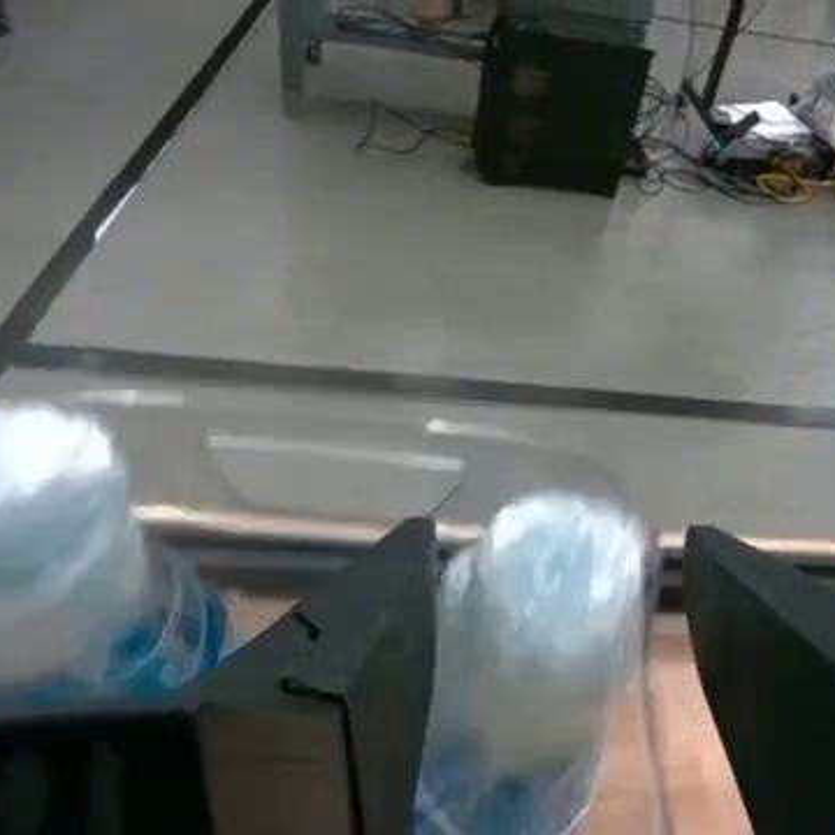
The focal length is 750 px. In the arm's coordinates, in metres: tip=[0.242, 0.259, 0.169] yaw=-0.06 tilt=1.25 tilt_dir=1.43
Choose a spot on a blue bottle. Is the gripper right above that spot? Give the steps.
Blue bottle: at (539, 608)
Going straight down, the gripper lands at: (572, 556)
Offset right in the image ~ -0.005 m
Offset up in the image ~ -0.007 m
Image right, in the arm's axes = (cos(yaw), sin(yaw)) = (cos(-0.06), sin(-0.06)) = (0.998, -0.060)
Image up, in the arm's axes = (-sin(yaw), cos(yaw)) = (0.060, 0.998)
Move = offset right * image right + offset up * image up = -0.005 * (0.998, -0.060) + (-0.007) * (0.060, 0.998) = (-0.005, -0.007) m
New position = tip + move = (0.242, 0.259) + (-0.005, -0.007) = (0.237, 0.252) m
Length of the move = sqrt((-0.005)**2 + (-0.007)**2) = 0.009 m
Lined up (within 0.02 m)? 0.009 < 0.02, so yes
